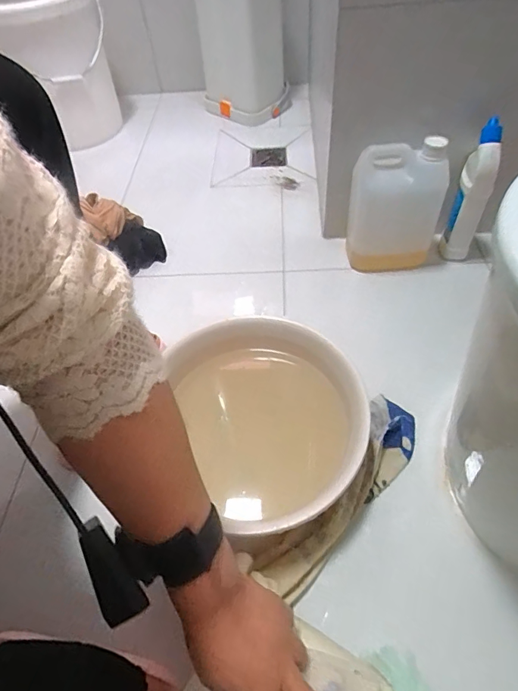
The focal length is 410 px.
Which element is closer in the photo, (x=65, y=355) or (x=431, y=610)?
(x=65, y=355)

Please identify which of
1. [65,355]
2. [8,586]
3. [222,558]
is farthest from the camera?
[8,586]

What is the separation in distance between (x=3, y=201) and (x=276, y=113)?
49.50 inches

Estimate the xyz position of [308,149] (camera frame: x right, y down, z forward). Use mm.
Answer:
(128, -508, 1072)

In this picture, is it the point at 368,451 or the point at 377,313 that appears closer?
the point at 368,451

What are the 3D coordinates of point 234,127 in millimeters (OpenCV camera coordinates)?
(-72, -638, 1207)

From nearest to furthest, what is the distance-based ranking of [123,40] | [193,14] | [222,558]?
[222,558], [193,14], [123,40]

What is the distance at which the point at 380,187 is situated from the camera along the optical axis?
0.734 meters

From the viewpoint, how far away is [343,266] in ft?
2.750

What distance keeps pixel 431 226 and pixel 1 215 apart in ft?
2.377

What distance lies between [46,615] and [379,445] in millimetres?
476

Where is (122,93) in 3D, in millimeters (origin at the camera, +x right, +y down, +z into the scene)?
(-441, -811, 1331)

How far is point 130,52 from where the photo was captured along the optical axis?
1.249 m

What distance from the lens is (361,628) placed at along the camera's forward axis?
0.533 metres

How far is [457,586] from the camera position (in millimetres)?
525

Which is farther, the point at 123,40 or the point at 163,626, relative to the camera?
the point at 123,40

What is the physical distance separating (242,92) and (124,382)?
3.900 ft

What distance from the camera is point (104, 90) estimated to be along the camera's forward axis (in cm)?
115.3

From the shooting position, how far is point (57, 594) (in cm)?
52.7

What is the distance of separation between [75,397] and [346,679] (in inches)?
12.83

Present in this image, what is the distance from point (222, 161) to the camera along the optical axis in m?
1.176

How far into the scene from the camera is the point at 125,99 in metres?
1.319

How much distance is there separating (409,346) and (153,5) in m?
1.147
